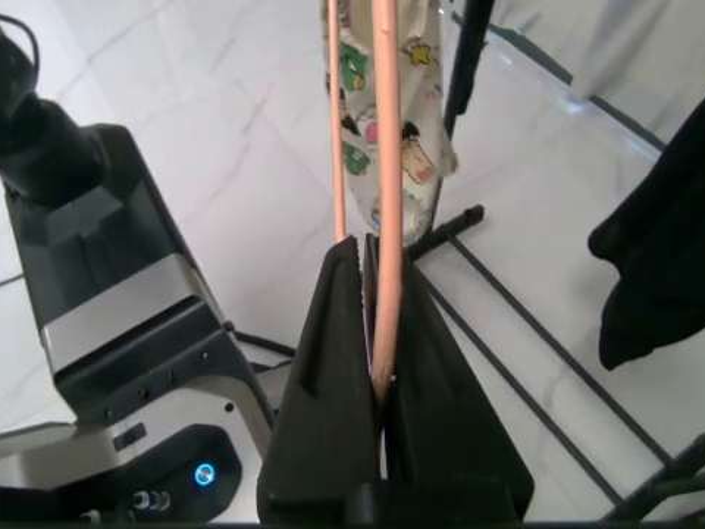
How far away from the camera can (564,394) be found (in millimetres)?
1094

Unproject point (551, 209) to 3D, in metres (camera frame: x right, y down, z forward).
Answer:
(0.559, -0.156, 1.373)

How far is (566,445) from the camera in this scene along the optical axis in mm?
1032

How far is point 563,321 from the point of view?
3.913 feet

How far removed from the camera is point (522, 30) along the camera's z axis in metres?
1.722

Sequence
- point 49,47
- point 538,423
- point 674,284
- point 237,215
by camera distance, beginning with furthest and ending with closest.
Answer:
point 49,47 → point 237,215 → point 538,423 → point 674,284

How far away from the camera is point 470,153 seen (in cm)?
148.6

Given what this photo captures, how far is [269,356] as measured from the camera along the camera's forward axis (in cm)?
113.0

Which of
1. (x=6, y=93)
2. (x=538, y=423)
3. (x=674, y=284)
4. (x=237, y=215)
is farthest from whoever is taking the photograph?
(x=237, y=215)

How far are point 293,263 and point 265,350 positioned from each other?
251 millimetres

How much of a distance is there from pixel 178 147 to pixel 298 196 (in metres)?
0.436

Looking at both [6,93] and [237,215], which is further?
[237,215]

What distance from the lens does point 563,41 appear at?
1.618 m

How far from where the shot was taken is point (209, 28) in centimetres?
180.7

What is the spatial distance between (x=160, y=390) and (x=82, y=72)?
1.691m

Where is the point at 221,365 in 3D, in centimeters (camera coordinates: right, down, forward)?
(-11.6, 8.8, 40.8)

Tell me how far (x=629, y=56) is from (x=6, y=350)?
190.5 centimetres

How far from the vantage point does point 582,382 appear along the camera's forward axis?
1.109m

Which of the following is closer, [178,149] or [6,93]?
[6,93]

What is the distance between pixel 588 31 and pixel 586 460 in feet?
4.087

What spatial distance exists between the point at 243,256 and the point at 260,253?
0.159 feet

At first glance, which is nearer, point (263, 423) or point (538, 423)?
point (263, 423)

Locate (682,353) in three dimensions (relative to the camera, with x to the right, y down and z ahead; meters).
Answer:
(0.771, 0.209, 1.150)
